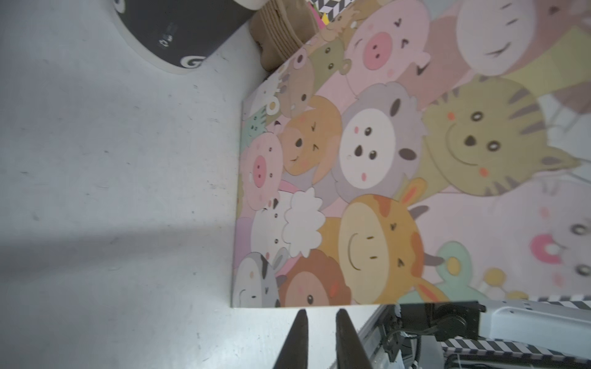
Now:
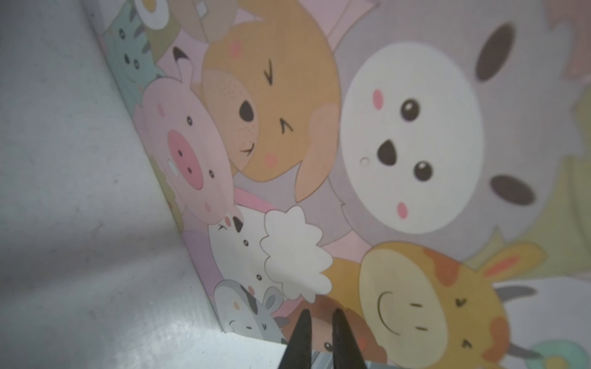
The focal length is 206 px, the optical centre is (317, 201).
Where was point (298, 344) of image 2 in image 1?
on the gripper
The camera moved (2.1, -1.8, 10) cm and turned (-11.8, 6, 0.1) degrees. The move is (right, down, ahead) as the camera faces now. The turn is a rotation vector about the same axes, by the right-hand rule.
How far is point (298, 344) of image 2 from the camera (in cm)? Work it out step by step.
Match in image 1: it moves with the camera, so can't triangulate
Depth: about 6.8 cm
